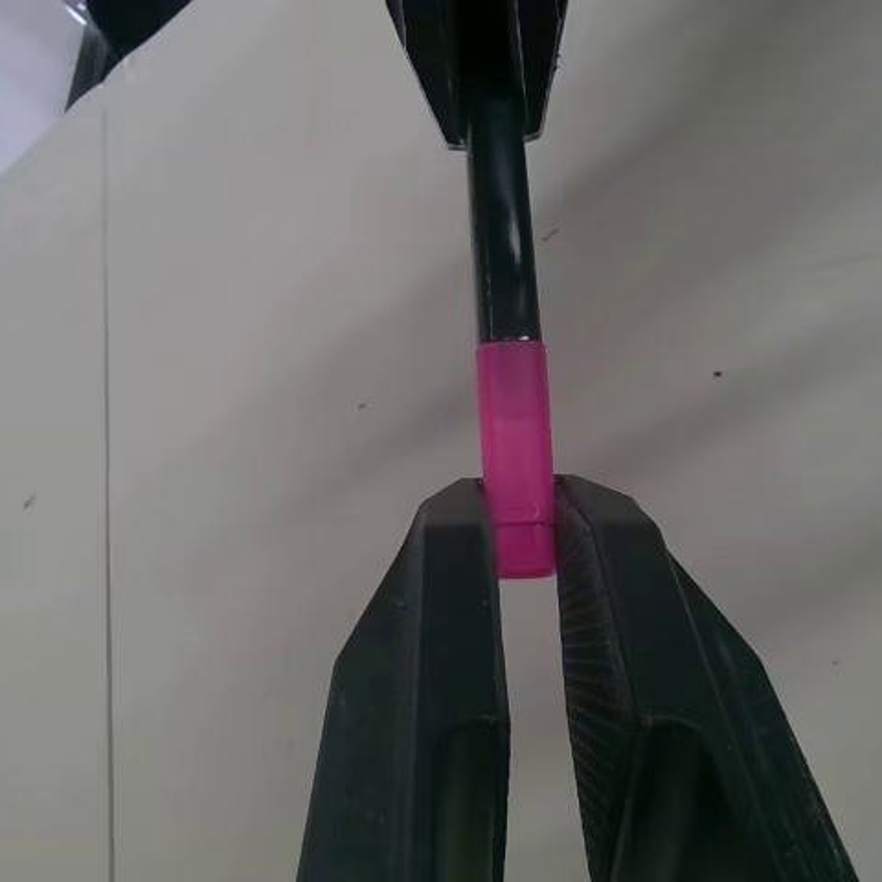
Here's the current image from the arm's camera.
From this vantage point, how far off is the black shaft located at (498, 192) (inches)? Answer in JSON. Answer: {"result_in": 4.3}
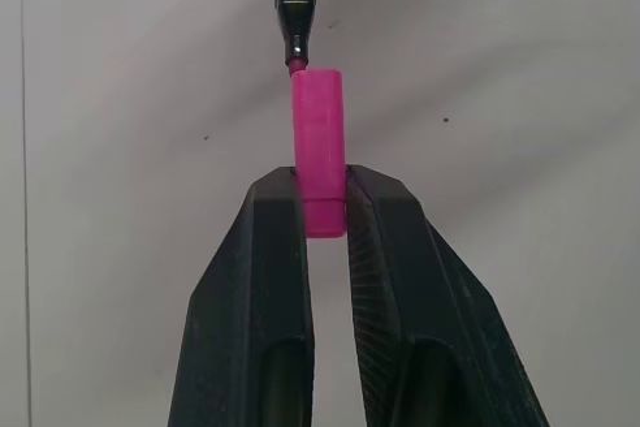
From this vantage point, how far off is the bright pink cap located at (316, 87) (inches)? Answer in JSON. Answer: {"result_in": 4.0}
